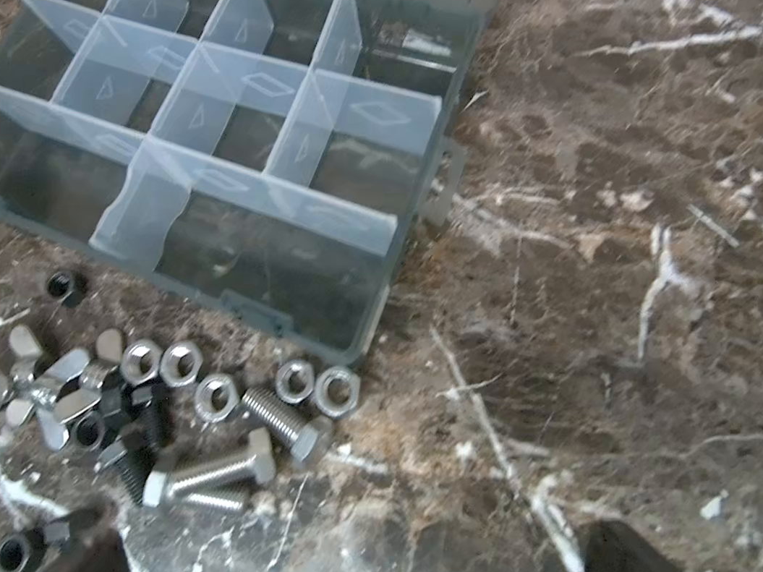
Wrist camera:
Considering only the vertical axis of the image, is the black bolt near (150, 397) down or up from the black nut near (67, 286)? down
Horizontally speaking, would a leftward step take the gripper away from the black bolt? nope
Please indicate whether the black nut is to the left or right of the robot's gripper in the image. left
